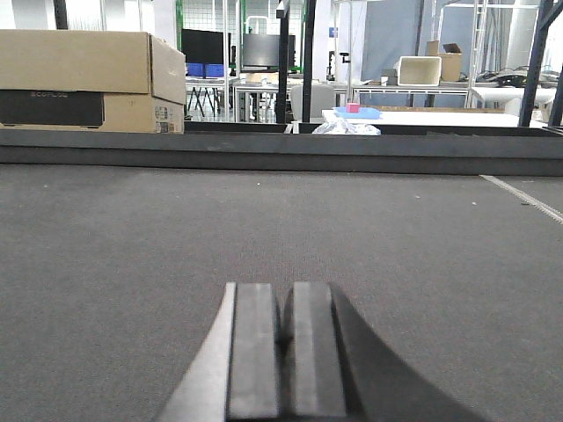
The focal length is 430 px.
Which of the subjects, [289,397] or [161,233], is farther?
[161,233]

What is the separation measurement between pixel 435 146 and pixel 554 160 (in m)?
0.256

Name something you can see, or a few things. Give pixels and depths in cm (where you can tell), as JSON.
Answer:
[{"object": "blue tray", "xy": [368, 113]}, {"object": "belt", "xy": [396, 247], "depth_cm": 58.1}]

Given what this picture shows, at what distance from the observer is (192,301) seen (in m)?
0.447

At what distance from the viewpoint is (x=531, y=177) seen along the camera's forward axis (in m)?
0.906

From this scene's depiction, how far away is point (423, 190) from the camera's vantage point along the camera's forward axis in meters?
0.823

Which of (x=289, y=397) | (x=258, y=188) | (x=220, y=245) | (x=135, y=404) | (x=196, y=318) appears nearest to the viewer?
(x=289, y=397)

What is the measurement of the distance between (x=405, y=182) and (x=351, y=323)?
31.91 inches

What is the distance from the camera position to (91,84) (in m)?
0.948

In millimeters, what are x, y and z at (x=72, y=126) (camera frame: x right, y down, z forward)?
(-461, -162, 977)

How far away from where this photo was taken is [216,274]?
0.502 meters

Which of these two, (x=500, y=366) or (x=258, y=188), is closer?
(x=500, y=366)

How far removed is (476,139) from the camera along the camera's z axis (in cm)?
92.4

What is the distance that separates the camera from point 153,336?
0.392 m

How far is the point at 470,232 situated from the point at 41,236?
1.970 feet

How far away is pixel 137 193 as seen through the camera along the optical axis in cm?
78.5

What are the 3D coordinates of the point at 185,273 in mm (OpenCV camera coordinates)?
(-109, 86, 503)

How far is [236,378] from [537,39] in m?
2.046
